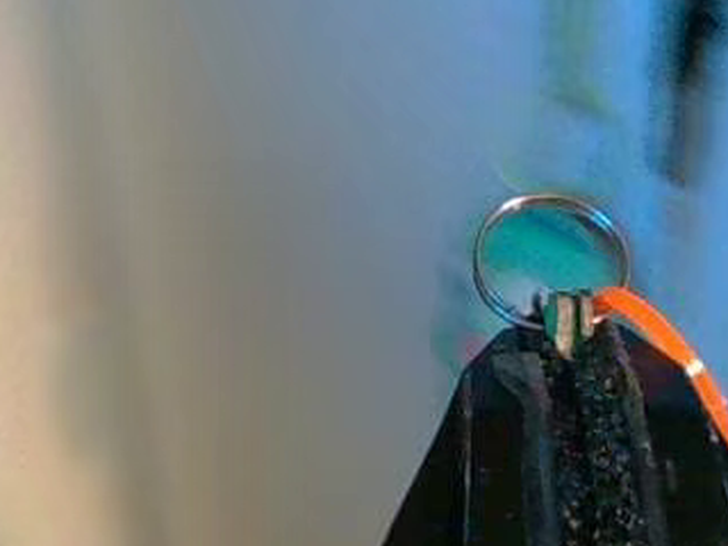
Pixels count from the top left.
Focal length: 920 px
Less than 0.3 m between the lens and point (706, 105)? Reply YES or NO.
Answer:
YES
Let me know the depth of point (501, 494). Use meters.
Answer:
around 0.078 m
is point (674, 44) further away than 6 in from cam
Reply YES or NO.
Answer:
YES
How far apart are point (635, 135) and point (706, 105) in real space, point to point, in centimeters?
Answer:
around 2.4 cm
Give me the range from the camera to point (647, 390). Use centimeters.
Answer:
around 8.8 cm
